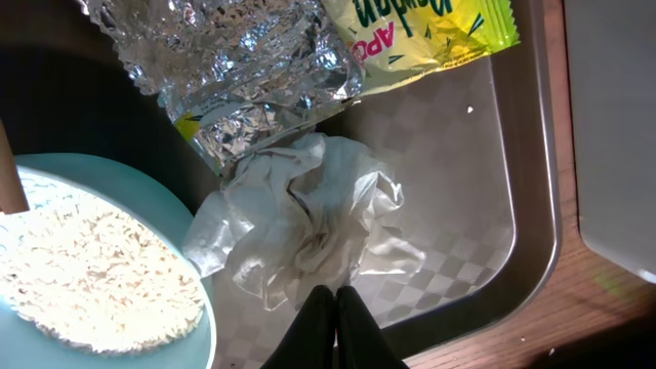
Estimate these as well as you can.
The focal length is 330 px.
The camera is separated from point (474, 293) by 18.7 centimetres.
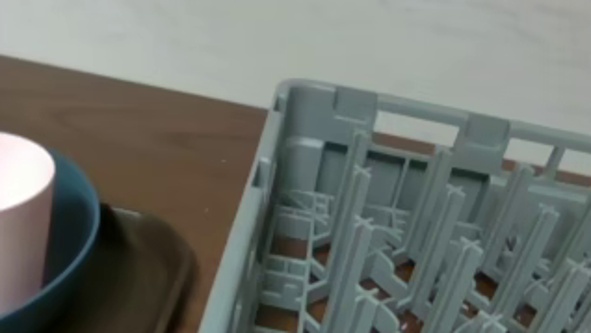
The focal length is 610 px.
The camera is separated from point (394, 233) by 42.4 centimetres.
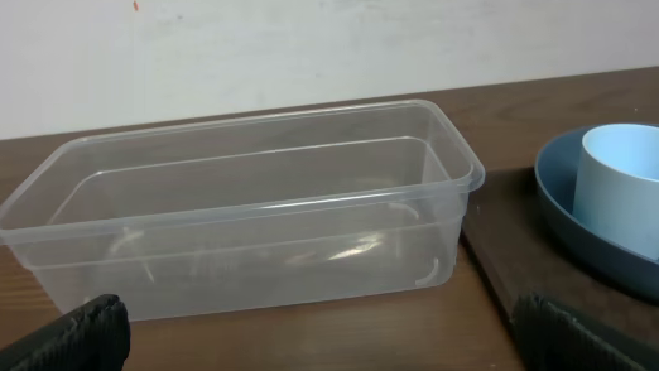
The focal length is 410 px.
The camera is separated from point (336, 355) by 26.7 centimetres.
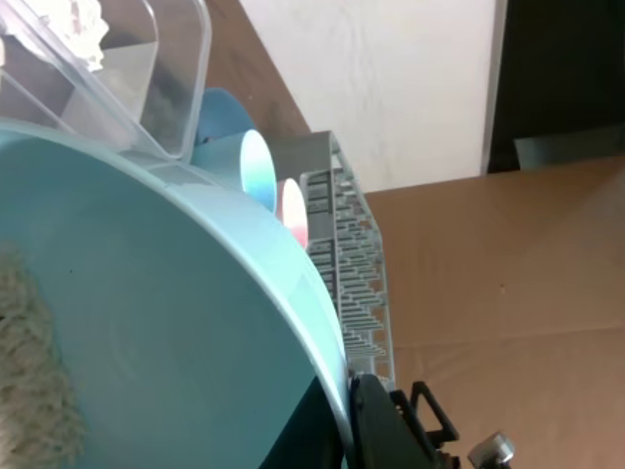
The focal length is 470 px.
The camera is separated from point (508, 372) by 102.7 centimetres.
